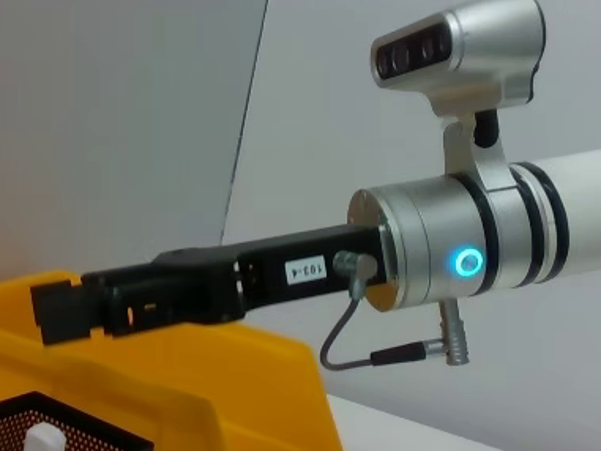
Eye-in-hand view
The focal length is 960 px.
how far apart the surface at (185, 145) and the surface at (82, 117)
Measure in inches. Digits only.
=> 6.5
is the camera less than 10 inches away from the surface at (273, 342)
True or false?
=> false
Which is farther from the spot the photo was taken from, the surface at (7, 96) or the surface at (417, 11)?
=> surface at (417, 11)
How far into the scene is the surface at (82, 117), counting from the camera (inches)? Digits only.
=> 25.1
